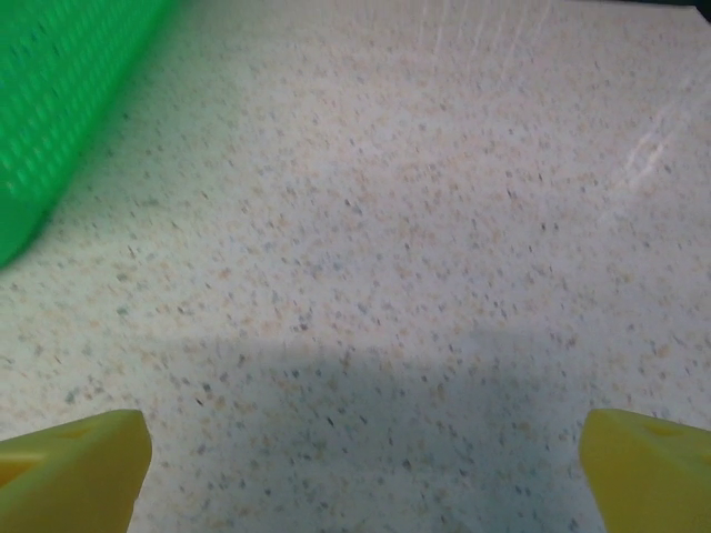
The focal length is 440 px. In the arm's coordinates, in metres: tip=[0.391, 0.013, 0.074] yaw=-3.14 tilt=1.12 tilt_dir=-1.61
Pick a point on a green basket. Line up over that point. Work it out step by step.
Green basket: pixel (68, 50)
Going straight down, the gripper lands at: (348, 492)
Offset right in the image ≈ -0.130 m
Offset up in the image ≈ 0.166 m
Image right, in the arm's axes = (cos(yaw), sin(yaw)) = (cos(-3.14), sin(-3.14)) = (-1.000, -0.002)
Image up, in the arm's axes = (-sin(yaw), cos(yaw)) = (0.002, -1.000)
Move = offset right * image right + offset up * image up = -0.130 * (-1.000, -0.002) + 0.166 * (0.002, -1.000) = (0.130, -0.166) m
Goal = tip + move = (0.391, 0.013) + (0.130, -0.166) = (0.521, -0.153) m
Distance to move = sqrt(0.130^2 + (-0.166)^2) = 0.211 m
Lined up before the move (within 0.02 m)? 0.211 >= 0.02, so no
